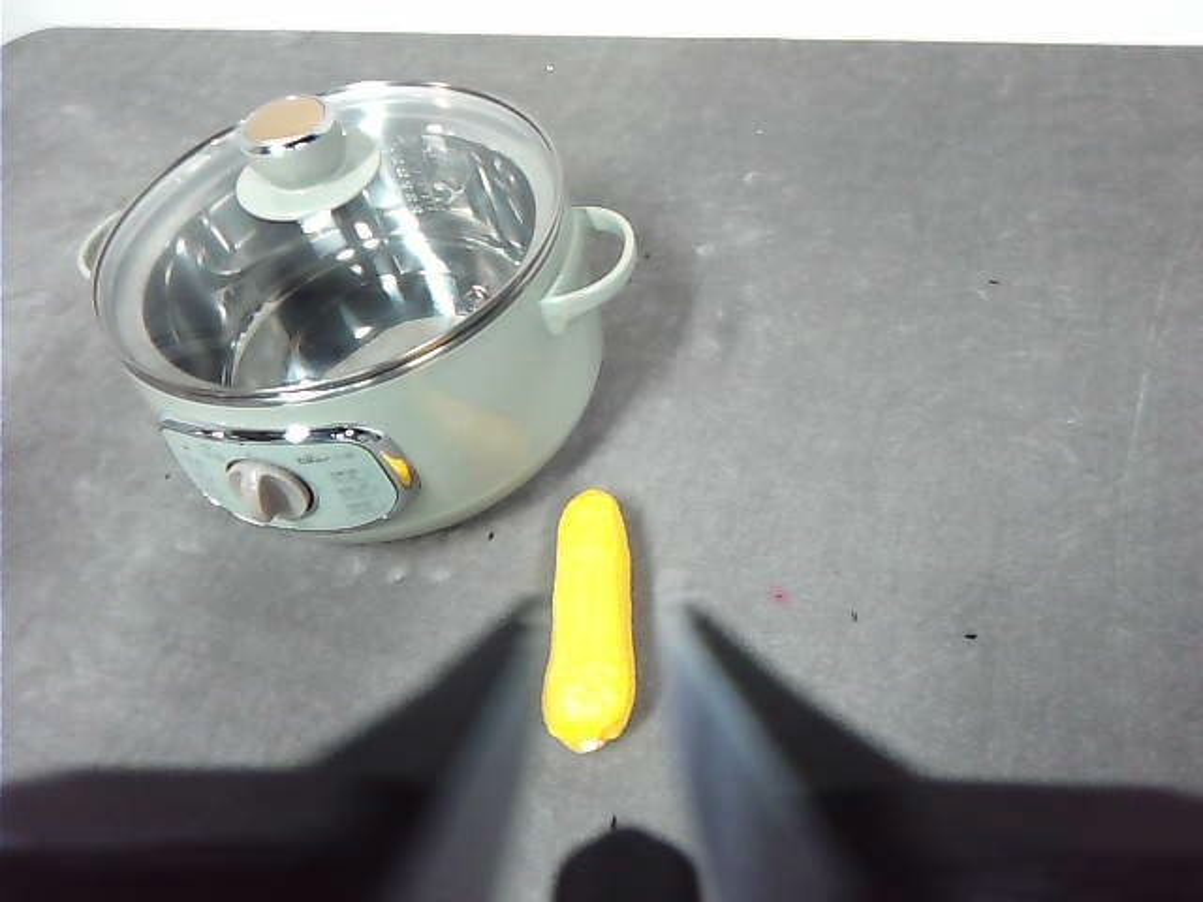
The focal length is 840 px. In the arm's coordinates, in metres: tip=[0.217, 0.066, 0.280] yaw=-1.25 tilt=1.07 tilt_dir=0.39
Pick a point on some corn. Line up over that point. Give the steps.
Corn: at (593, 617)
Where the gripper would land: below the image
Offset right in the image ≈ -0.034 m
Offset up in the image ≈ 0.125 m
Image right, in the arm's axes = (cos(yaw), sin(yaw)) = (cos(-1.25), sin(-1.25)) = (0.315, -0.949)
Image up, in the arm's axes = (-sin(yaw), cos(yaw)) = (0.949, 0.315)
Move = offset right × image right + offset up × image up = -0.034 × (0.315, -0.949) + 0.125 × (0.949, 0.315) = (0.108, 0.072) m
New position = tip + move = (0.217, 0.066) + (0.108, 0.072) = (0.325, 0.138) m
Distance to move = √(0.108² + 0.072²) = 0.130 m
Lined up already (within 0.02 m)? 0.130 ≥ 0.02, so no
